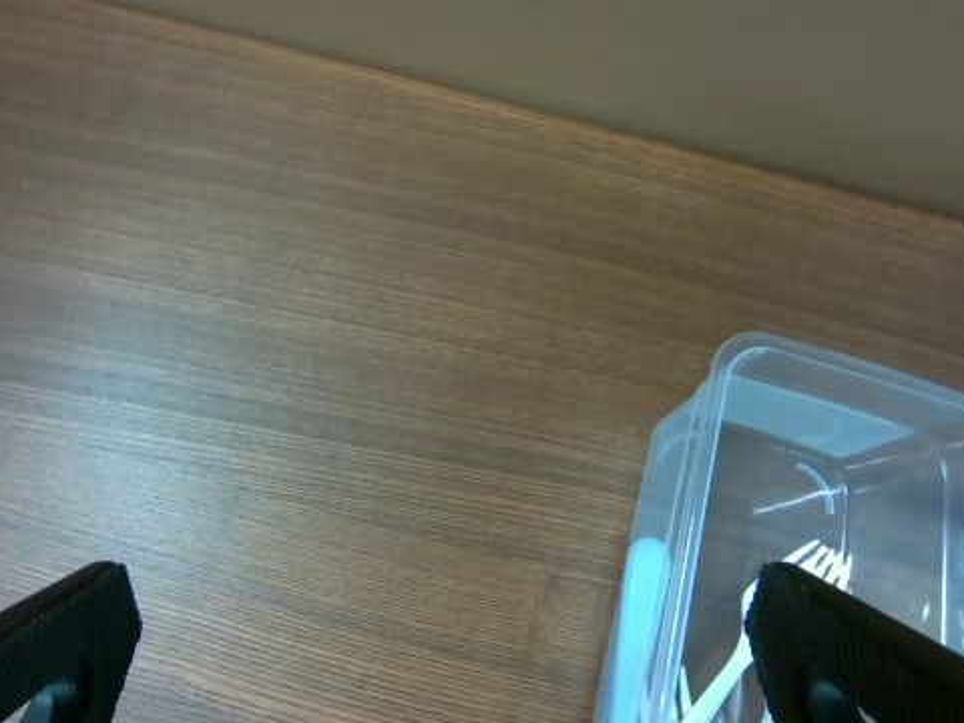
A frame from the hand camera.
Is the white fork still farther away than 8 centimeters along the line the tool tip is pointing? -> yes
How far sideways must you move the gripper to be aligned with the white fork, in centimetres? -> right by 20.5
